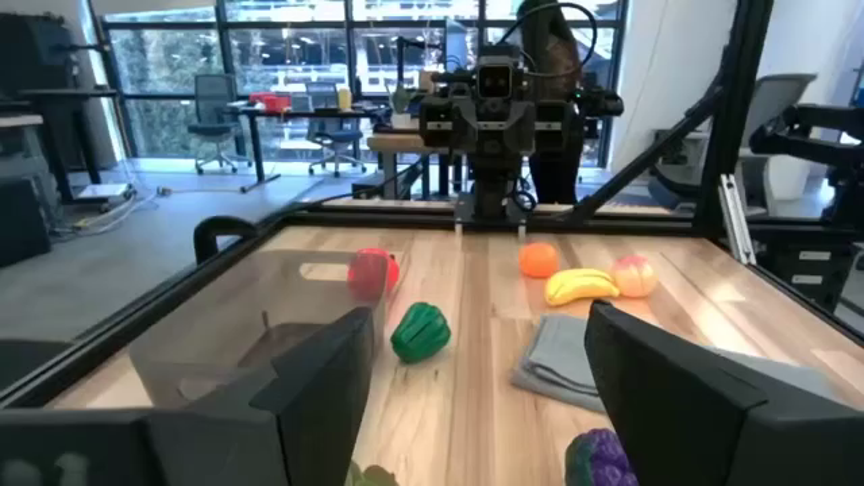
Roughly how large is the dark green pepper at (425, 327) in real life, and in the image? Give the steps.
Physical size: about 5.3 cm
Endpoints: (398, 355), (440, 313)
Size in the image = sqrt((440 - 398)^2 + (355 - 313)^2) = 59 px
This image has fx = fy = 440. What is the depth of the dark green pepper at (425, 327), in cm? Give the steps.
Distance = focal length * physical size / size in the image = 440 * 5.3 / 59 = 39.5 cm
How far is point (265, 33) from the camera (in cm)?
386.3
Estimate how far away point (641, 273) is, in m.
0.51
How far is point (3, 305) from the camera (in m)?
2.21
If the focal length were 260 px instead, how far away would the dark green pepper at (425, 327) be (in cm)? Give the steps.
Distance = focal length * physical size / size in the image = 260 * 5.3 / 59 = 23.4 cm
